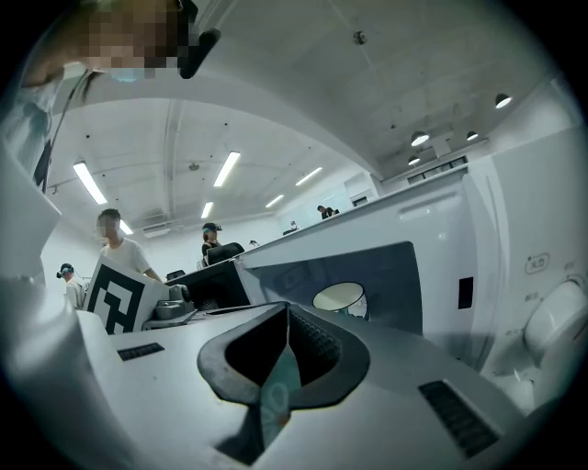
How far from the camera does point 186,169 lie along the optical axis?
2.679 meters

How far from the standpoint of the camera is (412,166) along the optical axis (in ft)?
13.064

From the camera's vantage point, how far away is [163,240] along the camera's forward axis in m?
3.789

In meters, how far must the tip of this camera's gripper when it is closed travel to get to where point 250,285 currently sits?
0.201

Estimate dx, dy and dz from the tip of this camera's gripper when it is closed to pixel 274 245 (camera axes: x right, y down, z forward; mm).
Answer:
(-16, -39, 65)

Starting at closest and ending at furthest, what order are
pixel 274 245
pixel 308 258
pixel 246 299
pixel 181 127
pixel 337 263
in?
pixel 308 258 → pixel 274 245 → pixel 246 299 → pixel 337 263 → pixel 181 127

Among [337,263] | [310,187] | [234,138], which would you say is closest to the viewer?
[337,263]

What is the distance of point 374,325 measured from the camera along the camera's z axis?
0.211 ft

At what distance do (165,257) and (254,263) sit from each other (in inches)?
215.62

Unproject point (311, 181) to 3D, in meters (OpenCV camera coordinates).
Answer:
(0.733, -2.033, 5.070)

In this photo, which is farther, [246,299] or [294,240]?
[246,299]

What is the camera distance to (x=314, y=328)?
73 millimetres

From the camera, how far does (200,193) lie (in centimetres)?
378.4

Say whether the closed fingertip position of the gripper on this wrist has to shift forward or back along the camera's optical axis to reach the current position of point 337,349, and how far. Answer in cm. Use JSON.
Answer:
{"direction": "back", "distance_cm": 5.2}

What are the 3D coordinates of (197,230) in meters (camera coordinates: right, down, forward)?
(-3.440, -0.139, 4.506)

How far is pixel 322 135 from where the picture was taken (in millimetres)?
1600

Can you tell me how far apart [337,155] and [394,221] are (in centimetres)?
485.3

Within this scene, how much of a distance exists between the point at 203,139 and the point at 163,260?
3.988 m

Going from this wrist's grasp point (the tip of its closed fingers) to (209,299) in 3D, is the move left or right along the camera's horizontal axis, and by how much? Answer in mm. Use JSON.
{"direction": "left", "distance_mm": 153}

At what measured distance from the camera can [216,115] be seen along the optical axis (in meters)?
1.815

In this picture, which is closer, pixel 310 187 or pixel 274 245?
pixel 274 245

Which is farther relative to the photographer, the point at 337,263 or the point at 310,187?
the point at 310,187

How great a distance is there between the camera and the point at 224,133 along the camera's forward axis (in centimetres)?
229.7

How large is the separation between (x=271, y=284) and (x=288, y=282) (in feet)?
0.178

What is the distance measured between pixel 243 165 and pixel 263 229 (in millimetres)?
2623

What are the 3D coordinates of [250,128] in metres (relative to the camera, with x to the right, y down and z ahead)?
(-0.886, -2.224, 2.448)

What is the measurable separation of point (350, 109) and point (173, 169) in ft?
12.606
